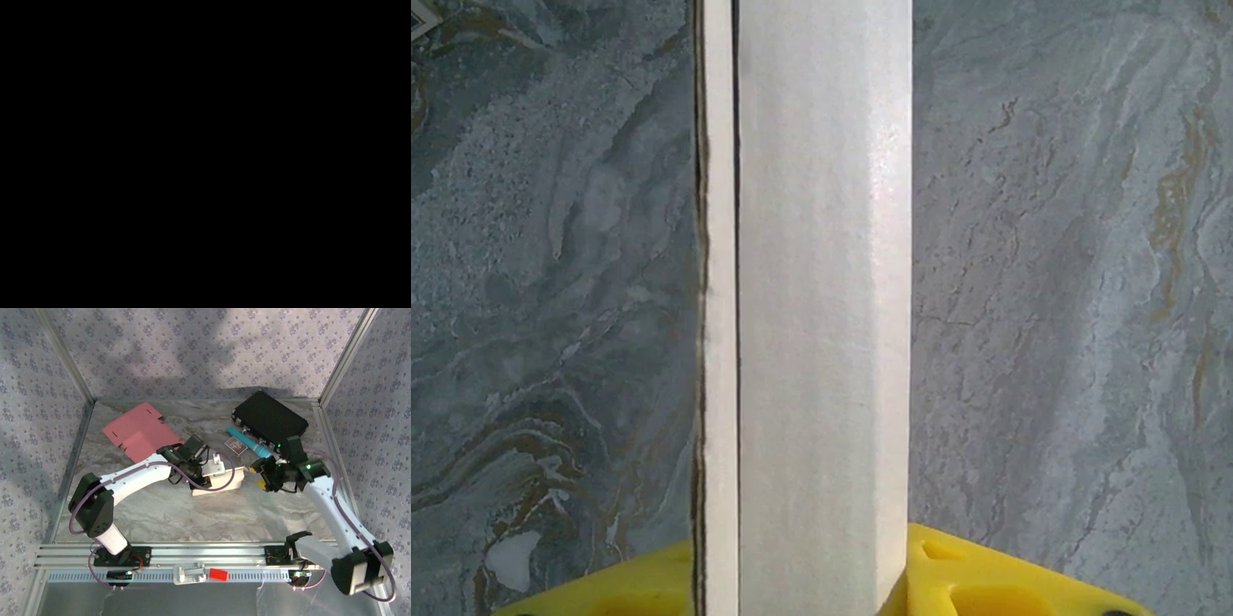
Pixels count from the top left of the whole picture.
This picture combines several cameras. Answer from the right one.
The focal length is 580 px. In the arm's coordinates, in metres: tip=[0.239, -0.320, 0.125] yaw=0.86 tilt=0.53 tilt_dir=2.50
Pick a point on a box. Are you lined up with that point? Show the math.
Box: pixel (822, 284)
Going straight down, the gripper lands at: (814, 557)
Error right in the image: about 0.002 m
Error up in the image: about 0.040 m
Image right, in the arm's axes = (cos(yaw), sin(yaw)) = (cos(0.86), sin(0.86)) = (0.652, 0.758)
Image up, in the arm's axes = (-sin(yaw), cos(yaw)) = (-0.758, 0.652)
Move = error right * image right + error up * image up = 0.002 * (0.652, 0.758) + 0.040 * (-0.758, 0.652) = (-0.029, 0.028) m
Goal = tip + move = (0.239, -0.320) + (-0.029, 0.028) = (0.210, -0.292) m
Length of the move = sqrt((-0.029)^2 + 0.028^2) = 0.040 m
Lined up (within 0.02 m)? 0.040 >= 0.02, so no
